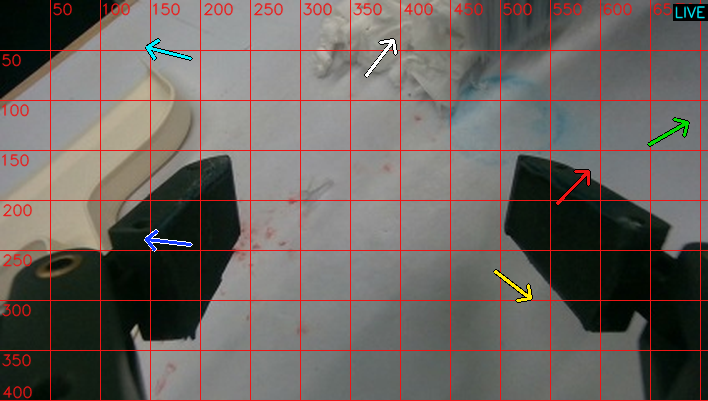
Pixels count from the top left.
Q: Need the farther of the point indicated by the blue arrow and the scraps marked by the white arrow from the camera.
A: the scraps marked by the white arrow
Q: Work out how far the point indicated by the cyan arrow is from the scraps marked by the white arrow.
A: 0.226 meters
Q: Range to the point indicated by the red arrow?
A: 0.131 meters
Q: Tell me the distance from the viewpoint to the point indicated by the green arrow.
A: 0.128 meters
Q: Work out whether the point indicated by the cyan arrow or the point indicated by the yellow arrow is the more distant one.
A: the point indicated by the cyan arrow
